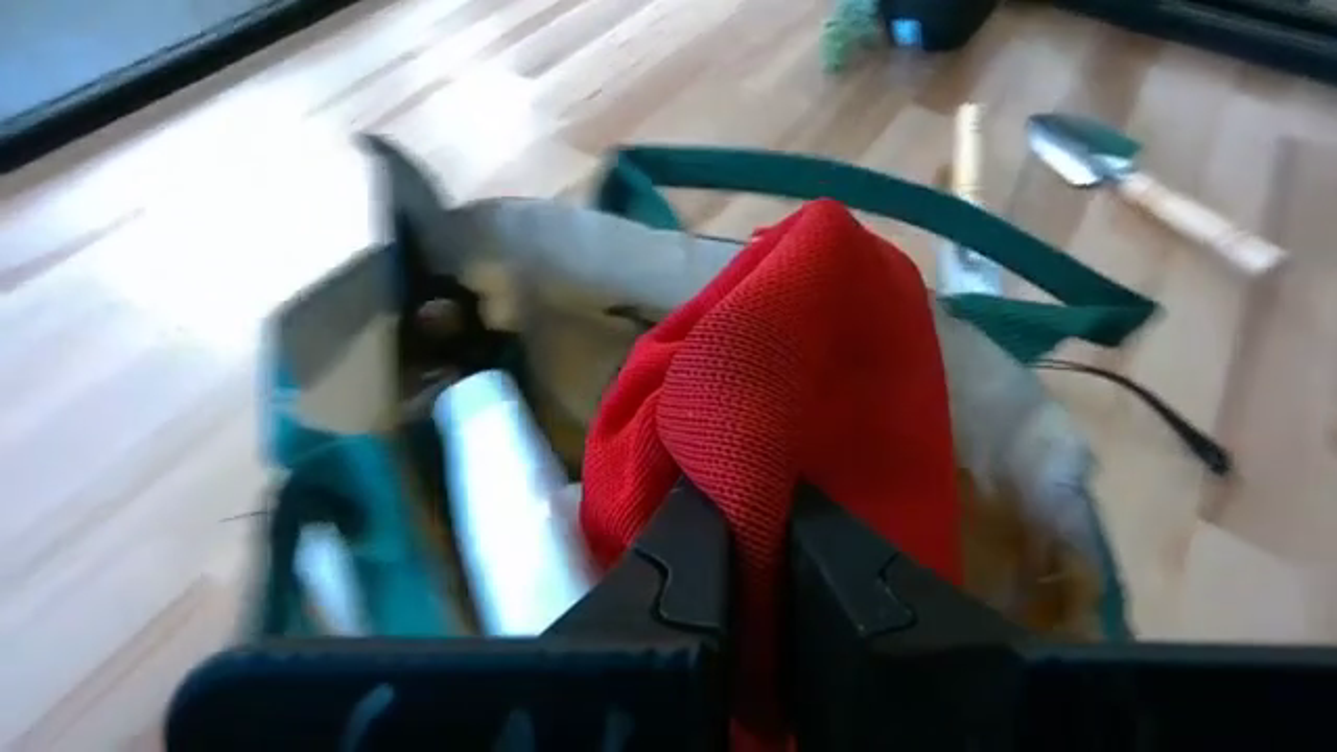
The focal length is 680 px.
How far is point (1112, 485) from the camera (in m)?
0.31
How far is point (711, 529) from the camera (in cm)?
7.9
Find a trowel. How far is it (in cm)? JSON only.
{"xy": [1089, 153], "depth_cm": 43.5}
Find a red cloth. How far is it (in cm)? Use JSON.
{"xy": [782, 385], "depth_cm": 9.6}
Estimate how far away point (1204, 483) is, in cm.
30.8
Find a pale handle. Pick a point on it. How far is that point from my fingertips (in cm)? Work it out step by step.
Where the fingertips would meet: at (735, 500), depth ~ 11.0 cm
Pale handle: at (1166, 205), depth ~ 39.9 cm
Forward = object depth - fingertip depth = 39.9 - 11.0 = 28.9 cm
Right of the fingertips ~ 28.4 cm
Down from the fingertips ~ -12.4 cm
Straight-line distance = sqrt(forward**2 + right**2 + down**2) = sqrt(28.9**2 + 28.4**2 + (-12.4)**2) = 42.4 cm
